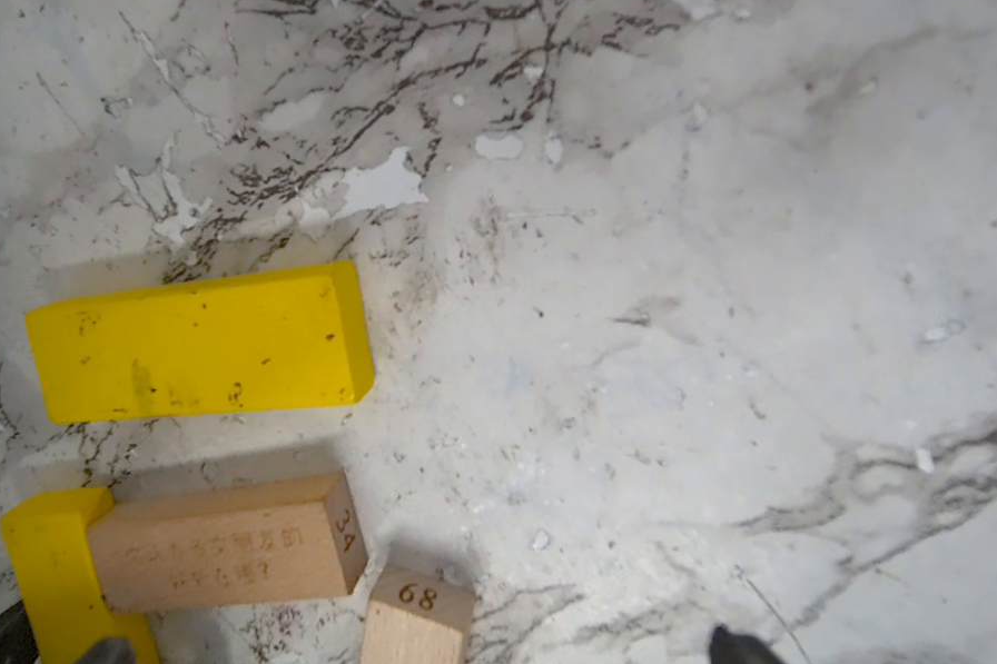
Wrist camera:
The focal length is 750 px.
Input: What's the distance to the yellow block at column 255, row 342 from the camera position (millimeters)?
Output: Along the camera's viewing axis, the yellow block at column 255, row 342 is 178 mm out.
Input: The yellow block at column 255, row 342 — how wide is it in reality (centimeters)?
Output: For the yellow block at column 255, row 342, the width is 3 cm.
